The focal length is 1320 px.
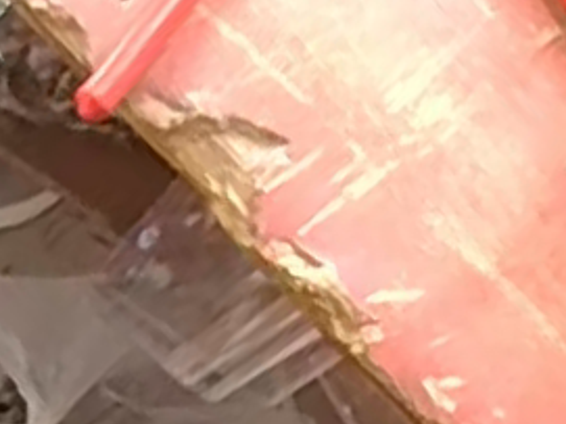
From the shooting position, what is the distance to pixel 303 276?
283 millimetres

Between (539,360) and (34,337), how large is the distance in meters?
0.393

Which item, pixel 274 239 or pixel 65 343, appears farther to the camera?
pixel 65 343

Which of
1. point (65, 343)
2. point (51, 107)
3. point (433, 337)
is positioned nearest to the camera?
point (433, 337)

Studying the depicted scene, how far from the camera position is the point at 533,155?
293mm

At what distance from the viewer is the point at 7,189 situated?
98.2cm

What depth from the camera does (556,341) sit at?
265 mm

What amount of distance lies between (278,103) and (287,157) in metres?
0.017

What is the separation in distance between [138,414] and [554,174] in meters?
0.472

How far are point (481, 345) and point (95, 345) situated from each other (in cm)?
39.4

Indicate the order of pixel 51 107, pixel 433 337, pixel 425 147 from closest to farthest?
pixel 433 337, pixel 425 147, pixel 51 107

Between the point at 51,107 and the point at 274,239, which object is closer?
the point at 274,239

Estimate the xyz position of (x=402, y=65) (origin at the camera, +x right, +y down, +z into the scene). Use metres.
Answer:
(0.028, -0.035, 0.315)

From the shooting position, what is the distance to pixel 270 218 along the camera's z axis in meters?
0.295

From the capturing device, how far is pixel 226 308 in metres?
0.594

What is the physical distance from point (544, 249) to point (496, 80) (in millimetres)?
49

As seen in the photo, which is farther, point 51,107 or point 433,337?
point 51,107

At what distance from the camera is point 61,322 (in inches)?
24.78

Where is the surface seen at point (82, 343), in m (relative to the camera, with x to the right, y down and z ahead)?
(-0.095, 0.062, 0.633)

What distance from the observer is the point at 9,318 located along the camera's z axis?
2.019 ft

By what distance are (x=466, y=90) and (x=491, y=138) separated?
0.051 feet

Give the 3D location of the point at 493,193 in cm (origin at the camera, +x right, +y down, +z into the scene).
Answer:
(4.7, -0.4, 28.9)

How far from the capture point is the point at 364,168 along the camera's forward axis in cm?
29.9
